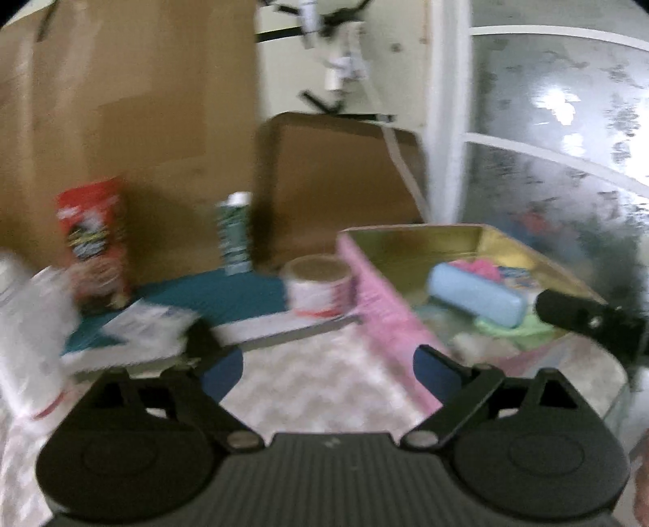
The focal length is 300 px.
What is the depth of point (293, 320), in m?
0.356
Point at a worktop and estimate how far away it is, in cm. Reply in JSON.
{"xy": [308, 389], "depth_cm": 26.0}
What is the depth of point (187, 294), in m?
0.413
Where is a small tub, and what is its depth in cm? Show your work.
Location: (319, 288)
Edge pixels: (284, 289), (352, 282)
Size in the image = √((352 − 284)² + (289 − 282)²) = 68 px
True size ≈ 8.1 cm
Depth = focal length × true size / size in the image = 300 × 8.1 / 68 = 35.7 cm
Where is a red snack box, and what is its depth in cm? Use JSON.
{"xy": [94, 239], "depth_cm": 30.8}
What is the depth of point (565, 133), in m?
0.392
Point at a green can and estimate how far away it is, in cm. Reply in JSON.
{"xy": [232, 235], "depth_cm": 45.8}
